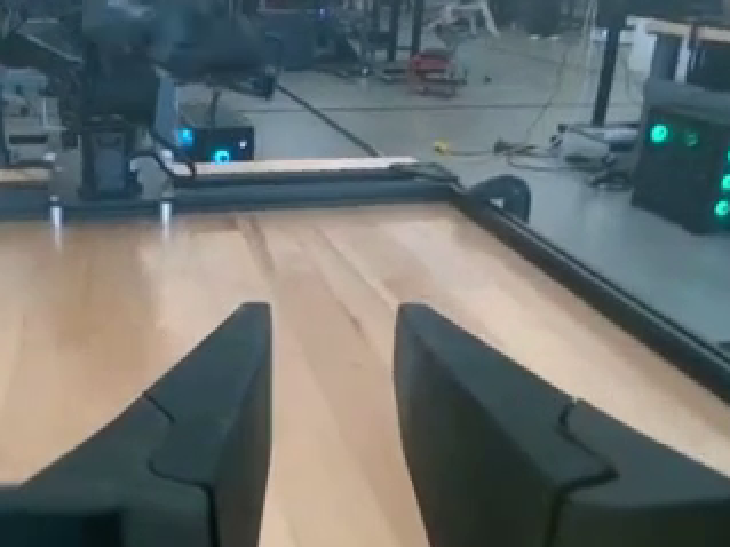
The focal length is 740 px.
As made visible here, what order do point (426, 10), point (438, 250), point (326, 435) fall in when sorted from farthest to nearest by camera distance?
point (426, 10), point (438, 250), point (326, 435)

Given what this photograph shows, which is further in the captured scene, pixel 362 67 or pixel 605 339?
pixel 362 67

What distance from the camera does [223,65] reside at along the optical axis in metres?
0.543

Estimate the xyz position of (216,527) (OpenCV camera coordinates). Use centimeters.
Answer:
(-1.2, 2.1, 6.1)

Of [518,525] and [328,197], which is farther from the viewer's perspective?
[328,197]

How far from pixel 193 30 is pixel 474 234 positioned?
13.74 inches

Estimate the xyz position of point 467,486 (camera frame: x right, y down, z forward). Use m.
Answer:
(0.011, 0.023, 0.086)

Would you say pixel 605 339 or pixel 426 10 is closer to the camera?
pixel 605 339

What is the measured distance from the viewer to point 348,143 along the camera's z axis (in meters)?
3.475

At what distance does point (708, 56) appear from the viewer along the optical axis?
366.0 centimetres

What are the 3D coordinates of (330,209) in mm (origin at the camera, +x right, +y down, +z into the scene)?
(-39, -69, 794)

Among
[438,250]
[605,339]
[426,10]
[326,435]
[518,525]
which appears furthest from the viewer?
[426,10]

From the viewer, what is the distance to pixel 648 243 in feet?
10.573

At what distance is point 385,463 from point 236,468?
0.344 metres

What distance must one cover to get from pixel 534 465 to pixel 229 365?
33mm

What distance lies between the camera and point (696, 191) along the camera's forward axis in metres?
3.383

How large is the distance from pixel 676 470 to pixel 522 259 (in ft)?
2.101

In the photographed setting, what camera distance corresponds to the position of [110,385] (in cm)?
44.6

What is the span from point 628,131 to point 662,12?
0.595m

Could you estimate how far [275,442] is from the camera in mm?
410

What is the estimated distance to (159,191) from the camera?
745mm

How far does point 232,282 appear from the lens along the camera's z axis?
0.603 meters

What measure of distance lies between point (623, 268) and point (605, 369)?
2.576 m
